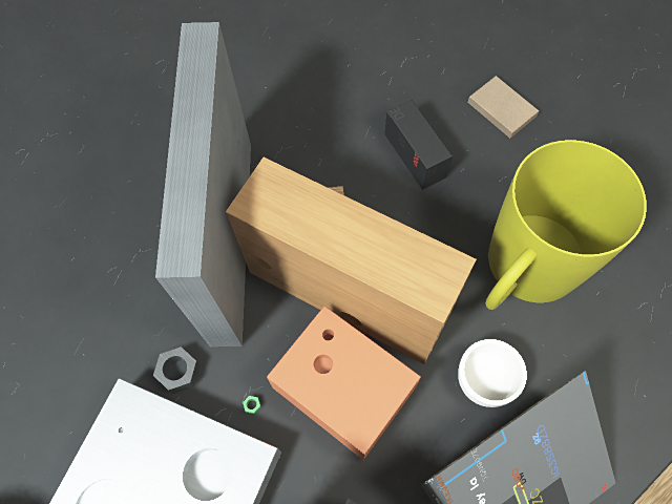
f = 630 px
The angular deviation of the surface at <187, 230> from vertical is 90°.
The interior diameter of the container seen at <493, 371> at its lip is 4.7 centimetres.
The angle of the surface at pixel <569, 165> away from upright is 2°.
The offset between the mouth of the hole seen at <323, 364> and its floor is 1.1 centimetres.
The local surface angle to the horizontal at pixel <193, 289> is 90°.
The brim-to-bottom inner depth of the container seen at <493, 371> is 2.3 centimetres.
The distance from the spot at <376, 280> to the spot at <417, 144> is 18.9 centimetres.
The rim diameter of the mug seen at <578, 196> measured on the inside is 9.4 centimetres.
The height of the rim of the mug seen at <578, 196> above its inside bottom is 11.5 centimetres.
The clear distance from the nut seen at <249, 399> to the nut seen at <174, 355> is 4.5 centimetres.
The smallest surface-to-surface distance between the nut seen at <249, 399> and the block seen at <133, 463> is 1.8 centimetres.
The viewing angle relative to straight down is 23°.
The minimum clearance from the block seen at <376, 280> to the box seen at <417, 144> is 9.9 centimetres.
